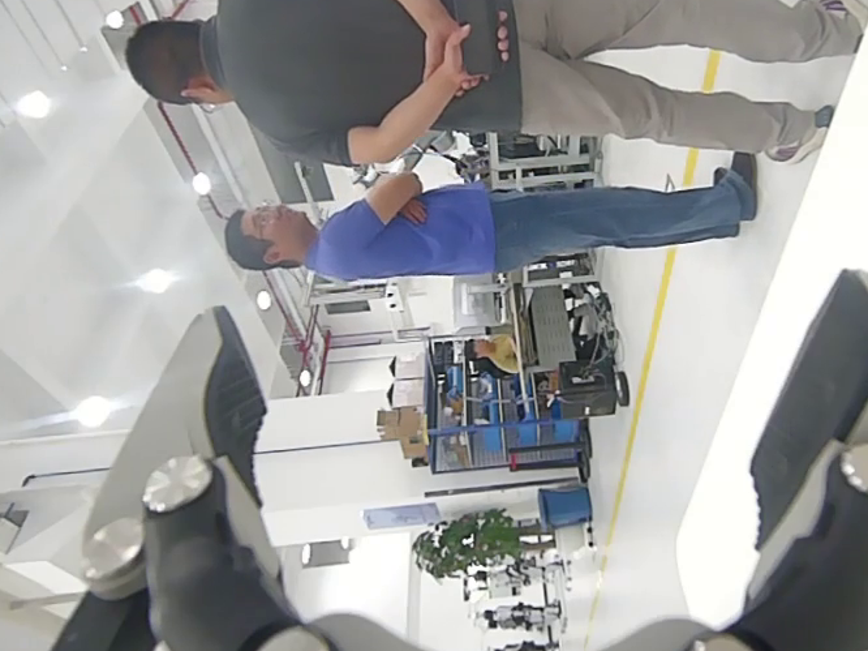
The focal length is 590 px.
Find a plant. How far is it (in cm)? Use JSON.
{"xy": [484, 536], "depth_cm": 573.2}
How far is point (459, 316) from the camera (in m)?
4.939
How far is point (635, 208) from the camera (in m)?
1.816
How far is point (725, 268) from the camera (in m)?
2.266
